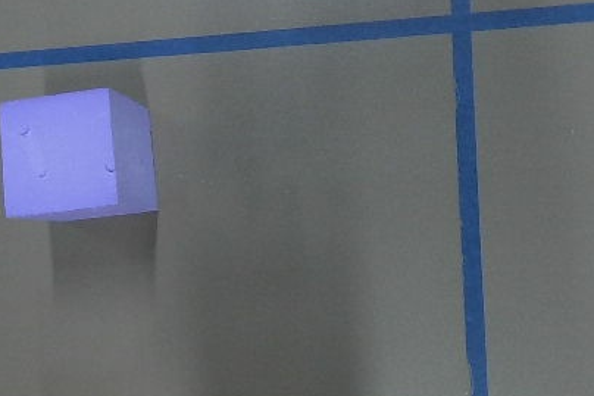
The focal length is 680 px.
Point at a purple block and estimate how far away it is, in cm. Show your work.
Position in the image: (77, 161)
Edge pixels: (3, 162), (150, 148)
Size in pixels = √((150 - 3)² + (162 - 148)²) = 148 px
Physical size ≈ 7.9 cm
Depth = focal length × physical size / size in pixels = 680 × 7.9 / 148 = 36.3 cm
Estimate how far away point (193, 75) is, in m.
0.40
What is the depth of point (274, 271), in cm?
38.1
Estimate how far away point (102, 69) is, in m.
0.41
